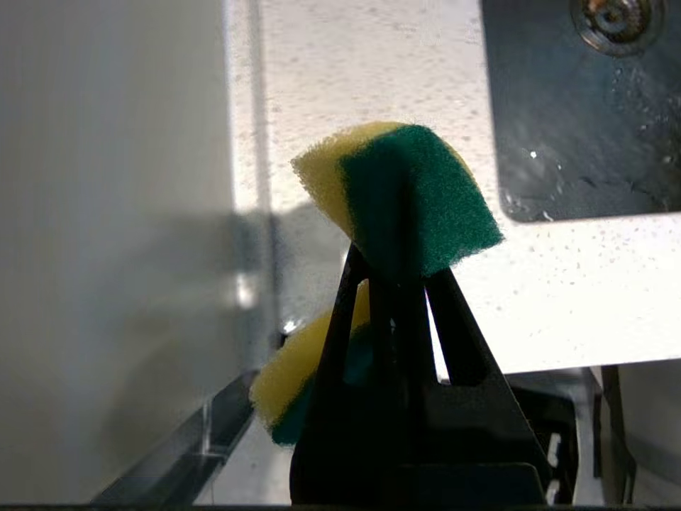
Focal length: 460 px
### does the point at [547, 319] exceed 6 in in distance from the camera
yes

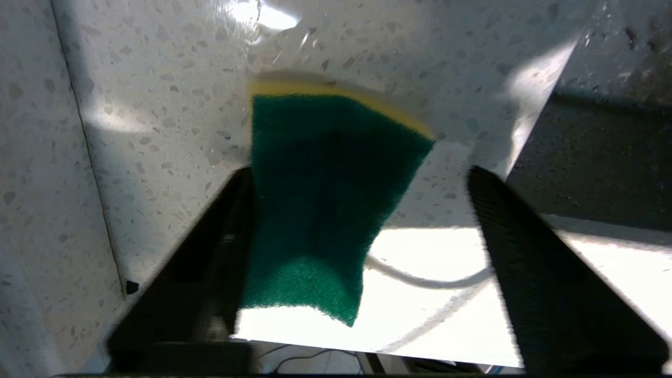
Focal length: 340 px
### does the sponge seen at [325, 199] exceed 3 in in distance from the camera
yes

